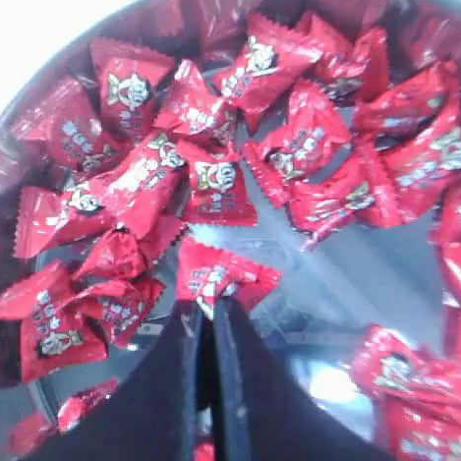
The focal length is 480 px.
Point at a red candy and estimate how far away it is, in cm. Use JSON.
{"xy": [131, 72], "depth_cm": 17.1}
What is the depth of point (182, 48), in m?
0.183
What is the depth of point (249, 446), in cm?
6.1
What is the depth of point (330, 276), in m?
0.185
